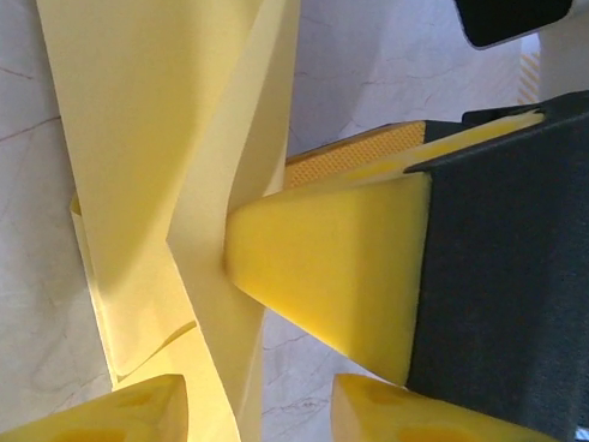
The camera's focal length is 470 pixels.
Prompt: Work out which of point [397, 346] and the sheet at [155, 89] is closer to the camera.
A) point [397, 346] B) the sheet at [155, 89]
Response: A

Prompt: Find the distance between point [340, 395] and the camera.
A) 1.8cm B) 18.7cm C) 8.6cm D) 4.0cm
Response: C

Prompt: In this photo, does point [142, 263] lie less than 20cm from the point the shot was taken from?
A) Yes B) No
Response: A

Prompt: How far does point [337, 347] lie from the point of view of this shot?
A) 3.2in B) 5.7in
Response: A

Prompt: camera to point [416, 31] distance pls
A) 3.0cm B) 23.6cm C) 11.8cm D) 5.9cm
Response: B

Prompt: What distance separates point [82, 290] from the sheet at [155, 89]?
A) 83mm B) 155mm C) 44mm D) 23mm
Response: C

